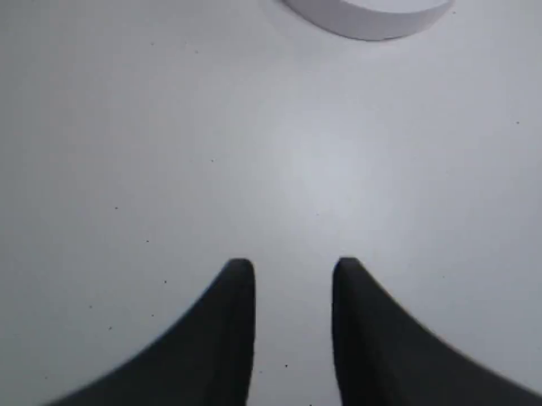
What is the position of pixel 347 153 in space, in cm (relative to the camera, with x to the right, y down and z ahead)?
(4.4, -2.9, 29.3)

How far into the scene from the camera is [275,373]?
0.874ft

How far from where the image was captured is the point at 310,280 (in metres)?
0.28

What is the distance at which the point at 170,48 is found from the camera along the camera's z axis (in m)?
0.28

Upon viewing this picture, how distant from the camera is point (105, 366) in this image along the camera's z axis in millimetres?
253

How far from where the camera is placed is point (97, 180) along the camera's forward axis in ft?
0.87

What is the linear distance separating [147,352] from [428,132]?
0.26 meters

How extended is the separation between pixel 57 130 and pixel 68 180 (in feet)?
0.09

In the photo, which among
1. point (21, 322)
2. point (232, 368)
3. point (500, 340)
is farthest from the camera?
point (500, 340)

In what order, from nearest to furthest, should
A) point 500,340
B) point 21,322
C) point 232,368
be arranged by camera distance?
point 232,368 < point 21,322 < point 500,340

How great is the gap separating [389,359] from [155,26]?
257 millimetres

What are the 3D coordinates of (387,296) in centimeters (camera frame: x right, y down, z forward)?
(2.2, 1.8, 9.8)

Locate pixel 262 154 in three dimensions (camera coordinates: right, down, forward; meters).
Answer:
(-0.005, -0.027, 0.284)

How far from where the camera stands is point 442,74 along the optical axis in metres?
0.31

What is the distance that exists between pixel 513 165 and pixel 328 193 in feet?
0.40

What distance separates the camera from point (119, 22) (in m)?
0.28

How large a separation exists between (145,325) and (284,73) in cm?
15.7

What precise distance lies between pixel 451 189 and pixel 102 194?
0.646ft

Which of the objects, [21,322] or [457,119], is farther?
[457,119]

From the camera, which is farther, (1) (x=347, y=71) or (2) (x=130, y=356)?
(1) (x=347, y=71)

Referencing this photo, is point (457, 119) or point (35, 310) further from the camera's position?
point (457, 119)

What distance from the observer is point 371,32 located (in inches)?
11.66

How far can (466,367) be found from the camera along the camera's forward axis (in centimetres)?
7.3
